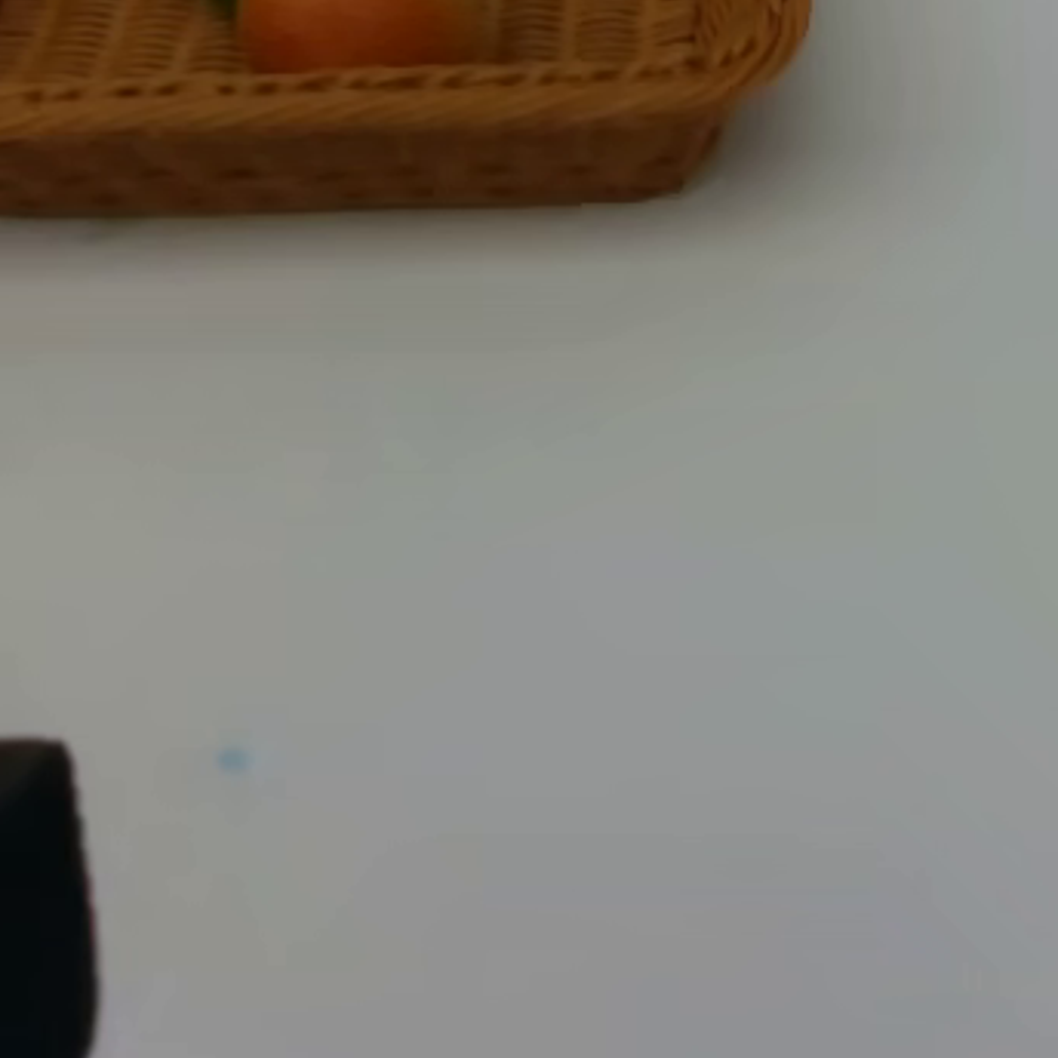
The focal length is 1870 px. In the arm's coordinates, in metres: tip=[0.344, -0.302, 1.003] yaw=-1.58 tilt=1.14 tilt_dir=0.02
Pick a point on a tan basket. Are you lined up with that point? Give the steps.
Tan basket: at (315, 161)
Spot straight below the gripper: below the picture
Error right in the picture ≈ -0.109 m
Error up in the picture ≈ 0.334 m
Picture right, in the arm's axes = (cos(yaw), sin(yaw)) = (cos(-1.58), sin(-1.58)) = (-0.009, -1.000)
Picture up, in the arm's axes = (-sin(yaw), cos(yaw)) = (1.000, -0.009)
Move = error right · picture right + error up · picture up = -0.109 · (-0.009, -1.000) + 0.334 · (1.000, -0.009) = (0.335, 0.106) m
Target = tip + move = (0.344, -0.302) + (0.335, 0.106) = (0.679, -0.196) m
Distance to move = √(0.335² + 0.106²) = 0.351 m
Lined up (within 0.02 m)? 0.351 ≥ 0.02, so no
